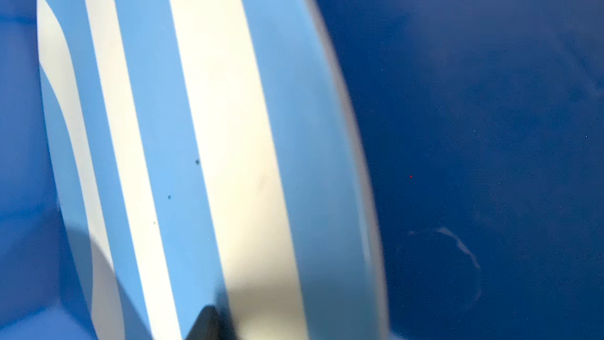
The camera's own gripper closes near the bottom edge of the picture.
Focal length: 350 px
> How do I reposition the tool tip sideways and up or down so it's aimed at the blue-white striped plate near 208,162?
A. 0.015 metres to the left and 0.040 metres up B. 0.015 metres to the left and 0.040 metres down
A
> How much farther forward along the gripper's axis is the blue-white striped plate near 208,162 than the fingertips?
0.013 metres.
